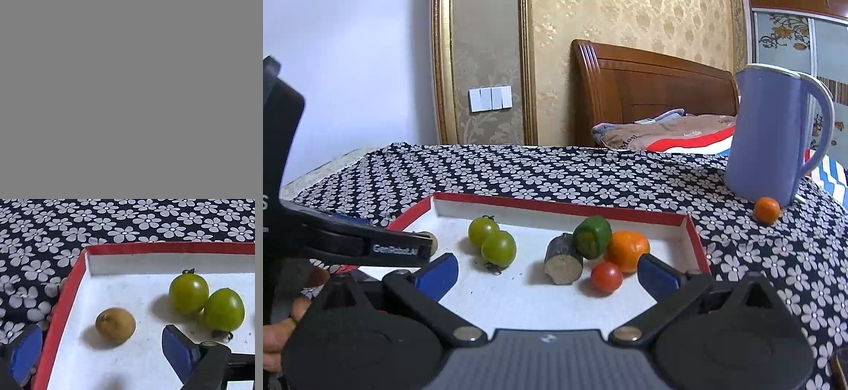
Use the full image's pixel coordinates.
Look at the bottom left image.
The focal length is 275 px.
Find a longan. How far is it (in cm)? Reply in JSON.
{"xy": [115, 325], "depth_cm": 20.1}
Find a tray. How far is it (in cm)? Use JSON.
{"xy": [215, 249], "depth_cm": 24.9}
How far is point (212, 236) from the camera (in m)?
0.326
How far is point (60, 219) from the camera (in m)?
0.396
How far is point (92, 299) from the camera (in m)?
0.251
